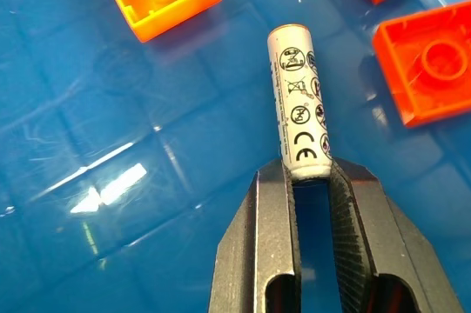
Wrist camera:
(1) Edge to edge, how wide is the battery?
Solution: 1.3 cm
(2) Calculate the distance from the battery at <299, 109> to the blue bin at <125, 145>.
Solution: 6.3 cm
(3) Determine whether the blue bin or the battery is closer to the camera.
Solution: The battery
